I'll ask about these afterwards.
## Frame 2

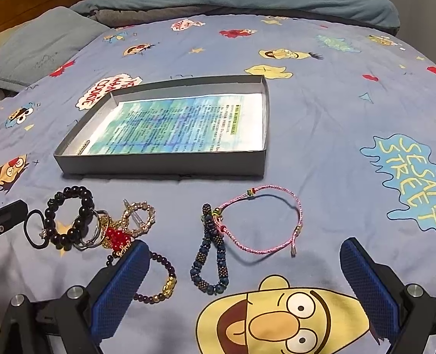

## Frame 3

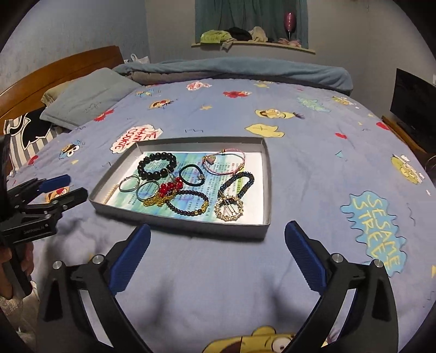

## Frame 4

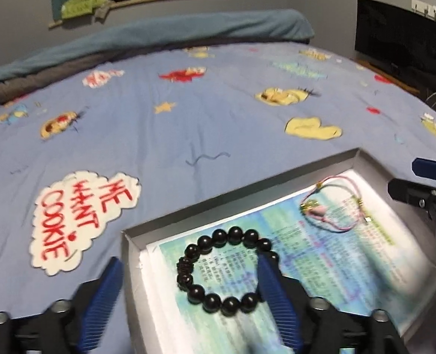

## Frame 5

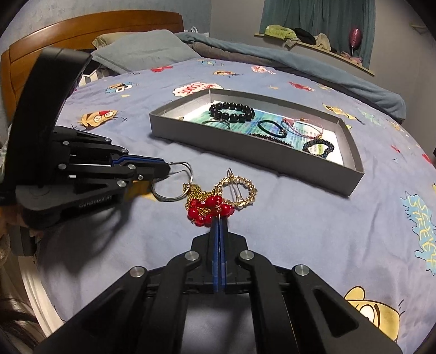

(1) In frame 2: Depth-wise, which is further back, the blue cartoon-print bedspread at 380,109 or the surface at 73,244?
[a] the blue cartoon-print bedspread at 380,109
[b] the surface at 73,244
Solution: [a]
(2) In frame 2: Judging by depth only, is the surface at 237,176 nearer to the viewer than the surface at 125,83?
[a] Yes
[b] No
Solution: [a]
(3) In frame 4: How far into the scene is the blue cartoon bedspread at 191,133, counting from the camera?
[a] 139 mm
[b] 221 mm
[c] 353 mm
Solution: [c]
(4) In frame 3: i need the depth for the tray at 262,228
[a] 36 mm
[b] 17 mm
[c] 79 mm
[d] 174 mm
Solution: [d]
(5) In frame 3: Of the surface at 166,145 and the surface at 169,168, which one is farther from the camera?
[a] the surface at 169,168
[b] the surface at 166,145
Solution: [b]
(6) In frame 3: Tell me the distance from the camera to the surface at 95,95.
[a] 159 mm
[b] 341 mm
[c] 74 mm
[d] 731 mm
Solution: [d]
